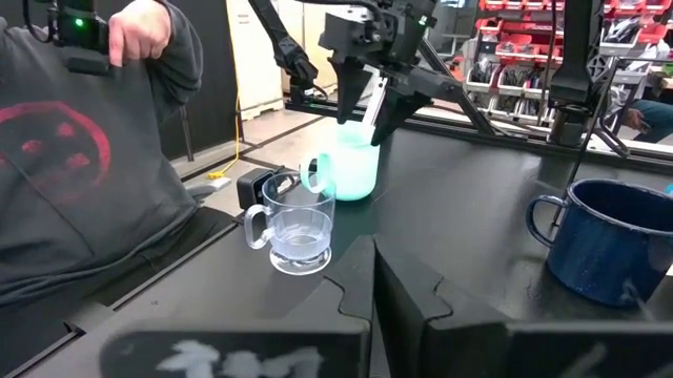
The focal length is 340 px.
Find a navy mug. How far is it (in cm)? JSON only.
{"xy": [611, 253], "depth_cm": 29.7}
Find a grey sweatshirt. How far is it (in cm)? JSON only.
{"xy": [95, 198], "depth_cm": 62.7}
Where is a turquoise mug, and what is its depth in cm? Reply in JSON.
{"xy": [347, 161], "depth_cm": 44.0}
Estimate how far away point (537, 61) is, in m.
1.84
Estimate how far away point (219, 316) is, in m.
0.30
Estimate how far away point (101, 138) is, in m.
0.62
